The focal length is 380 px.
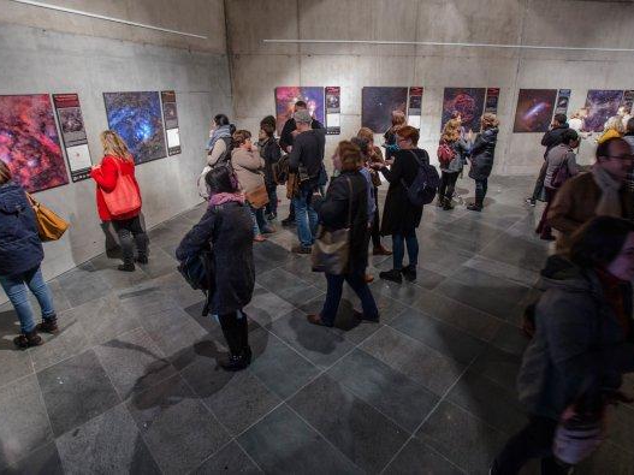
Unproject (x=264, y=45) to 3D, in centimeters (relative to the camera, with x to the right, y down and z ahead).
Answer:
(-118, -440, 884)

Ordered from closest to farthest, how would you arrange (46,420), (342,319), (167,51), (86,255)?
(46,420), (342,319), (86,255), (167,51)

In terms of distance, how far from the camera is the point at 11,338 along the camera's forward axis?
13.5 ft

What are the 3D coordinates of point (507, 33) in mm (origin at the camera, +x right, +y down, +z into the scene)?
(4724, -5068, 9209)

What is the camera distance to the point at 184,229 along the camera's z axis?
708 centimetres

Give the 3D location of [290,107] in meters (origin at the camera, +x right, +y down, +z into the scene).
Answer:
(-0.61, -3.11, 9.21)

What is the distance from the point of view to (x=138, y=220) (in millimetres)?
5443

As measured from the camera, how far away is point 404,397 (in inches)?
123

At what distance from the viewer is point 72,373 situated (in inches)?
141

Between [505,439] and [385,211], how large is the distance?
8.70ft

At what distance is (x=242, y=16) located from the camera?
864 cm

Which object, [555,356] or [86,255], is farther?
[86,255]

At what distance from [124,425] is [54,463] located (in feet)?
1.46

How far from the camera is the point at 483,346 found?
3.66m

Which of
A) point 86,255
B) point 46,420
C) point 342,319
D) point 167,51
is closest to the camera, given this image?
point 46,420

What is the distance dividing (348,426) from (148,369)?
1911 millimetres

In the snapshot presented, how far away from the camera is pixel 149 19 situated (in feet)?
21.1

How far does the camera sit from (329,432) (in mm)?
2847

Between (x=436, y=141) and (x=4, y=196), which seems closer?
(x=4, y=196)

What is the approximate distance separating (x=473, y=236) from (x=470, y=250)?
0.64 m

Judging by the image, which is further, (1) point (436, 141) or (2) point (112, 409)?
(1) point (436, 141)

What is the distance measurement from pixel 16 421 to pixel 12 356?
985 millimetres

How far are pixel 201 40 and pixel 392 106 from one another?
4.55 metres
